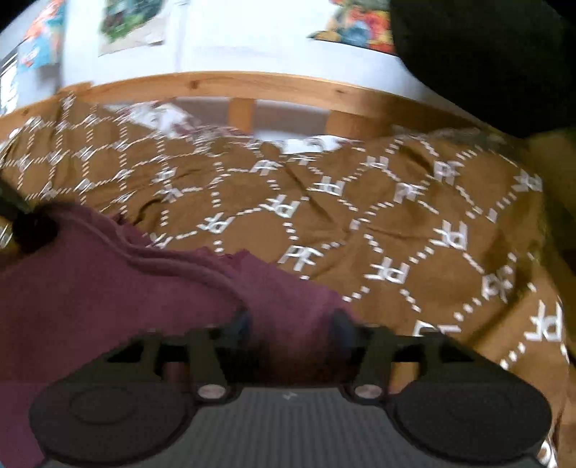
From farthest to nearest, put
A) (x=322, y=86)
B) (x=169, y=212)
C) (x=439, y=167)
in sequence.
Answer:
(x=322, y=86) → (x=169, y=212) → (x=439, y=167)

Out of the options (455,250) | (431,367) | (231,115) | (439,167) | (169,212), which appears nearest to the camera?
(431,367)

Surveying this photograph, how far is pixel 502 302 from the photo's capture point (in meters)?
0.147

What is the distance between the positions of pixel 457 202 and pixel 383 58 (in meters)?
0.370

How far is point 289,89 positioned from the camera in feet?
1.368

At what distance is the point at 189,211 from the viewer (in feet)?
0.954

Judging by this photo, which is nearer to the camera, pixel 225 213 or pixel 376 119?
pixel 225 213

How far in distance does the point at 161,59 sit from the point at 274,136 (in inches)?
14.40

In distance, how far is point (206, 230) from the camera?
0.895 ft

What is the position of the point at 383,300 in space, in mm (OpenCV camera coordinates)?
(73, 39, 201)

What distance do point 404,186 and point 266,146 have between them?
0.679 feet

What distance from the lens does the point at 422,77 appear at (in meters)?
0.219

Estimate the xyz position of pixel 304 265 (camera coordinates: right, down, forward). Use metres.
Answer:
(0.012, 0.014, 0.246)

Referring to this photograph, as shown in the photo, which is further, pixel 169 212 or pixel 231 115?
pixel 231 115

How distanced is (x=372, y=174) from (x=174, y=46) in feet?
1.804

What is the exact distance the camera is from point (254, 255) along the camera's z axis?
0.816ft

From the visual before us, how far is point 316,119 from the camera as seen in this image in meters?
0.454

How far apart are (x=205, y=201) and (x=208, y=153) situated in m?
0.120

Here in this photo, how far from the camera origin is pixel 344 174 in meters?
0.314

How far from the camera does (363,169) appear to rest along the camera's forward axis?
31.5cm

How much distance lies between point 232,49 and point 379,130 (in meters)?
0.353

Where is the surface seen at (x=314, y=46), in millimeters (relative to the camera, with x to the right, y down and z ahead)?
(45, -405, 413)
